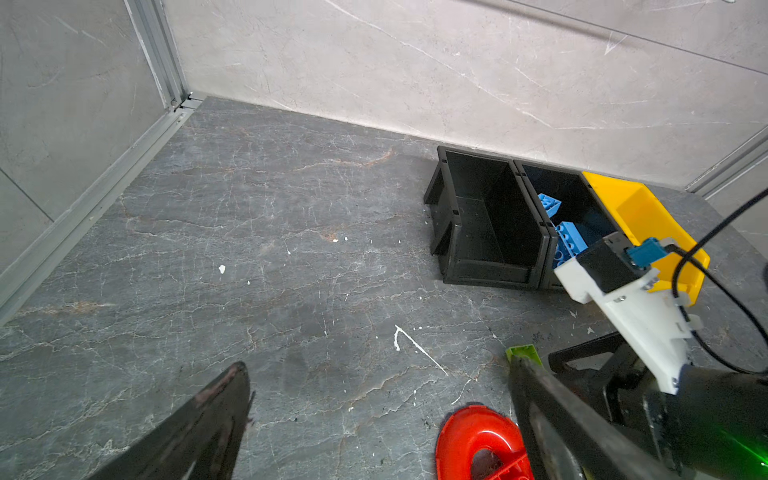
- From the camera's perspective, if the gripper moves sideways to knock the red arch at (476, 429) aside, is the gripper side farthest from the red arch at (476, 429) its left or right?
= left
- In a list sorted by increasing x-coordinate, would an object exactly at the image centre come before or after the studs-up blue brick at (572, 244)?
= before
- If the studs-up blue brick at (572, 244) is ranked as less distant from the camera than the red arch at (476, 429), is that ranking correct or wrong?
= wrong
